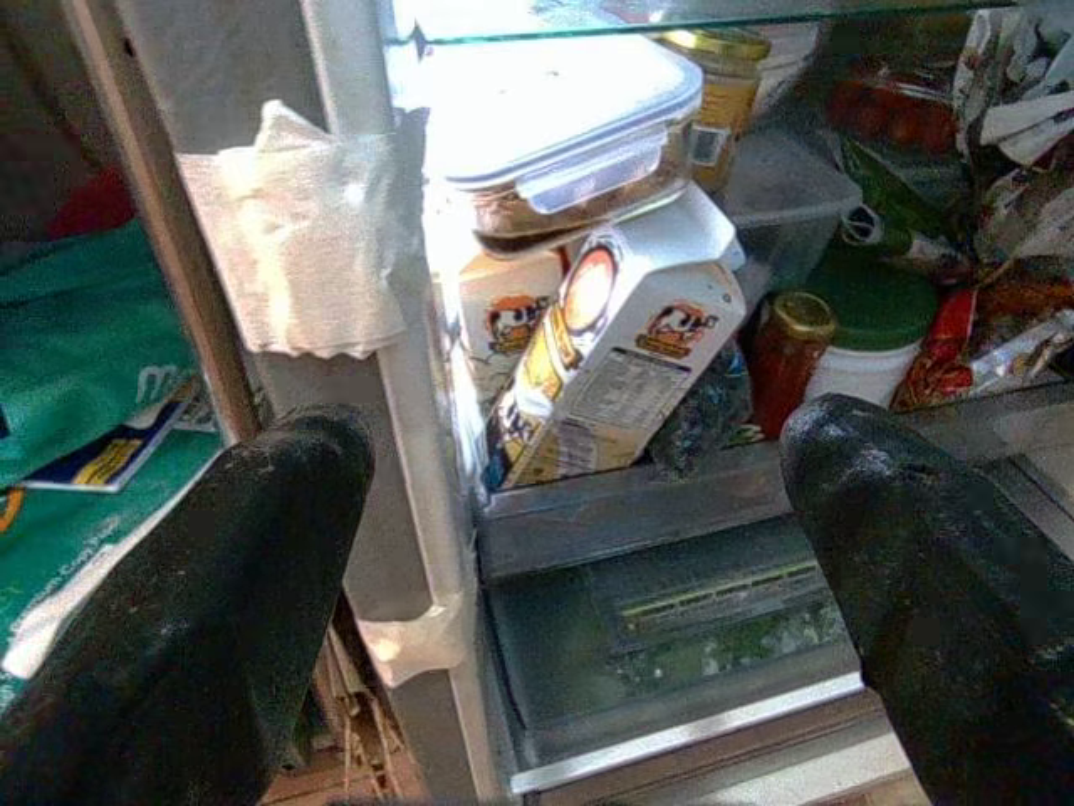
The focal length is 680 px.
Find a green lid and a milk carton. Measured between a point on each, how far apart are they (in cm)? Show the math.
Green lid: pixel (885, 306), depth ~ 42.5 cm
Milk carton: pixel (650, 303), depth ~ 33.4 cm
Gap across the image ~ 16.2 cm
Depth gap = 42.5 - 33.4 = 9.1 cm
Straight-line distance = sqrt(gap across the image**2 + depth gap**2) = sqrt(16.2**2 + 9.1**2) = 18.6 cm
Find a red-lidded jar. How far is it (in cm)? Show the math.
Pixel: (796, 334)
Edges: (753, 419), (814, 295)
Apparent span = sqrt((814 - 753)**2 + (419 - 295)**2) = 138 px
Actual span ~ 8.5 cm
Distance from the camera = focal length * actual span / apparent span = 680 * 8.5 / 138 = 41.9 cm
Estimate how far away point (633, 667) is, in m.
0.457
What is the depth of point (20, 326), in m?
0.420
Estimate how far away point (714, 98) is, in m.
0.374
